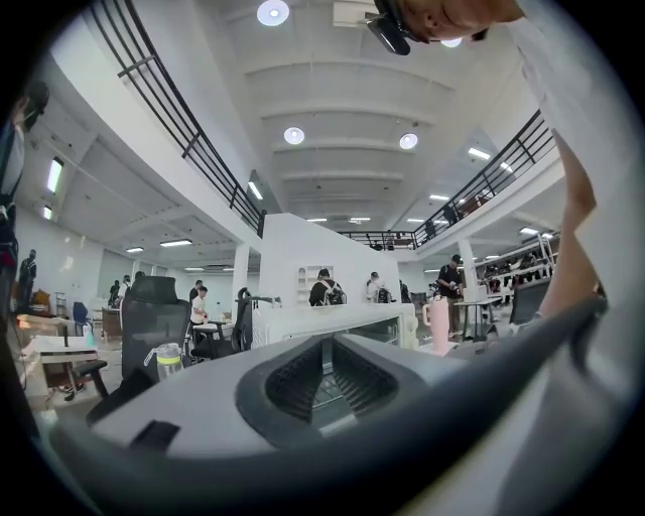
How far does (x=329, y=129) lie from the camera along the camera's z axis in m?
4.16

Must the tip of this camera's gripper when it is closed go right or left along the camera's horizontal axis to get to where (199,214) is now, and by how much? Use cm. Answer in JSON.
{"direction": "left", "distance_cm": 207.6}

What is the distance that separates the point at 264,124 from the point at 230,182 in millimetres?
2812

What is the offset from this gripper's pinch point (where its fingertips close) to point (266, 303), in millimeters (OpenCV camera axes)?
(-1150, 847, 2701)

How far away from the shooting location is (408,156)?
15.826ft

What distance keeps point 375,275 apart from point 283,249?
8.663 ft

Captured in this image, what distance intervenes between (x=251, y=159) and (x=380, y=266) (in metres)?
4.86

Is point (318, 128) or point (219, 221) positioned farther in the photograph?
point (318, 128)

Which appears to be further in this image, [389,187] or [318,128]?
[389,187]

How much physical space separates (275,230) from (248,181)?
164.9 cm

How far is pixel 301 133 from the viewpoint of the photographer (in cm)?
323.2

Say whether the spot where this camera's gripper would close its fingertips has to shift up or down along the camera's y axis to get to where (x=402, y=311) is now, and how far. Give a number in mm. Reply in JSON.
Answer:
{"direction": "down", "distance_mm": 94}

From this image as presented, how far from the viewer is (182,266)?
511.3 cm

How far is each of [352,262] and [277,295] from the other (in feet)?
7.25

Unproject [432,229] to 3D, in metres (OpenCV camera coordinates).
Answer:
(4.196, -1.124, 5.137)

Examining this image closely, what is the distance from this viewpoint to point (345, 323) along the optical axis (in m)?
0.28

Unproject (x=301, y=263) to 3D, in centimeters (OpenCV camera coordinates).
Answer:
(-62.0, 14.7, 407.3)

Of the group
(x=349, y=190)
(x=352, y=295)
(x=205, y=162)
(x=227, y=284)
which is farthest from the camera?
(x=349, y=190)

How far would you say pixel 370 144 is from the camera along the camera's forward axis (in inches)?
179.10

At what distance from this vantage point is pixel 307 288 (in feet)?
12.68

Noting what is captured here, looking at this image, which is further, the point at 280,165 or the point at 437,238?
the point at 280,165

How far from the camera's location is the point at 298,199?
7.41 meters

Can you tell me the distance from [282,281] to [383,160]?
5.80m

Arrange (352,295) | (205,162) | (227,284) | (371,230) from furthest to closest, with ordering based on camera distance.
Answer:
(371,230) → (227,284) → (352,295) → (205,162)

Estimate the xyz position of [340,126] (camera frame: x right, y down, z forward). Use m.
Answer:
(0.502, -4.318, 4.047)

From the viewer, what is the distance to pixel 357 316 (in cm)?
30.7

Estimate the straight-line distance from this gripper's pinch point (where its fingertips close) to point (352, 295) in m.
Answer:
4.02
